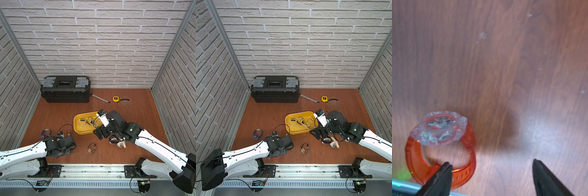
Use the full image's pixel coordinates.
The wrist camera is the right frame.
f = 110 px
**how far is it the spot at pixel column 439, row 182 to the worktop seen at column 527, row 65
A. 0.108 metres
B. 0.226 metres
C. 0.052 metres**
A

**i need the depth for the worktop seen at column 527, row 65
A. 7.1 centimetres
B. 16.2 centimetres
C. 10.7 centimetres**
C

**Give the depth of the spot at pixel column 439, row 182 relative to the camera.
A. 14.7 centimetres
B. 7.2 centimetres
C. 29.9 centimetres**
B

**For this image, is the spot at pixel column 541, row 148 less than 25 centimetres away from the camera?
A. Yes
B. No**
A

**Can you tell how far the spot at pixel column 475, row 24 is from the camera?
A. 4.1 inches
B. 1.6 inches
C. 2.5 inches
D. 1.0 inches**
A

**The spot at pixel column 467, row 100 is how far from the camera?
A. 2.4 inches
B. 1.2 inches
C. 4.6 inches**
C

